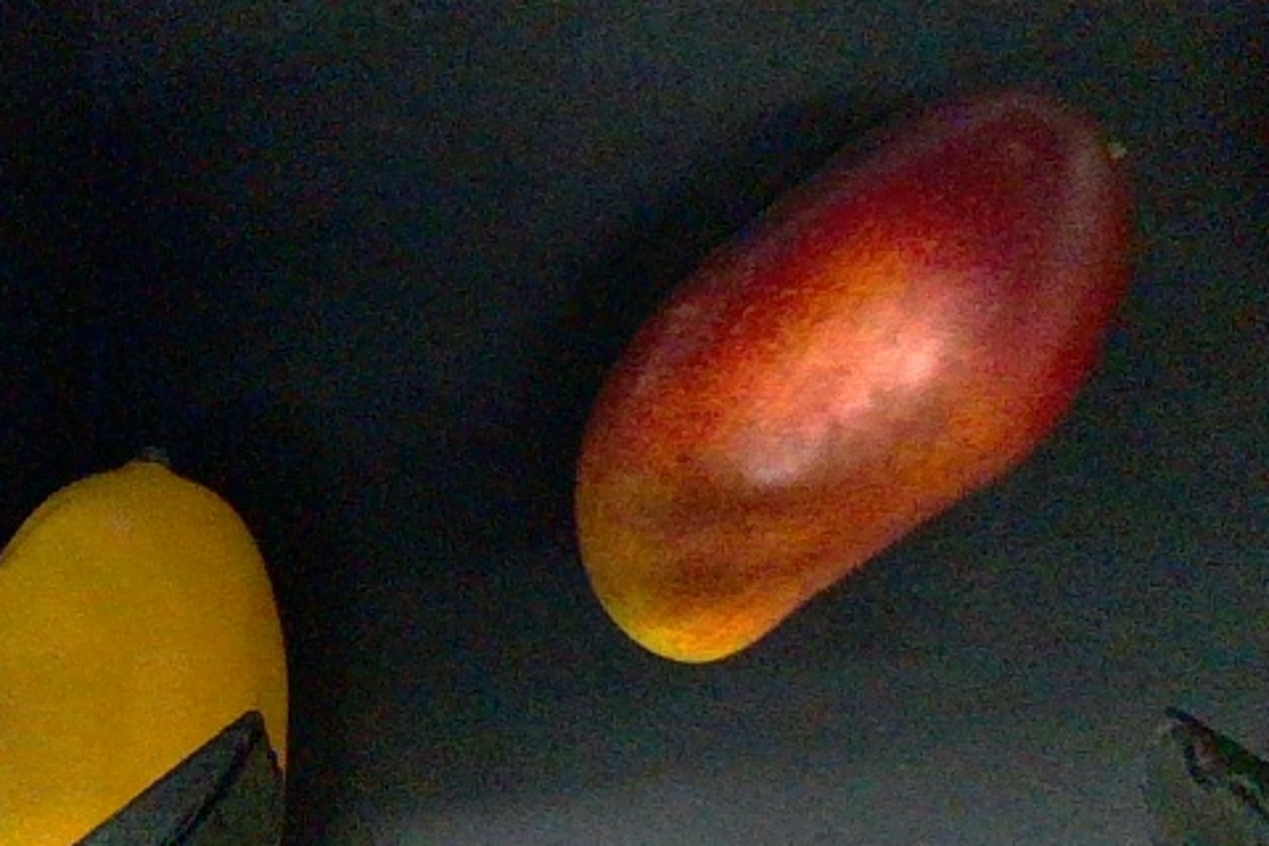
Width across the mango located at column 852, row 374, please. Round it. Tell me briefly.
It measures about 2 in.
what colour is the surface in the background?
dark grey
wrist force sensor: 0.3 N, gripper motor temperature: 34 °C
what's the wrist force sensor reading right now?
the wrist force sensor is reading 0.3 N.
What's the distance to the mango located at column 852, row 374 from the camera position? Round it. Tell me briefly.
Roughly 6 in.
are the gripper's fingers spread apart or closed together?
spread apart
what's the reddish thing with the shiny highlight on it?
a mango
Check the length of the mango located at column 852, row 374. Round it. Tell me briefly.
Maybe 4 in.
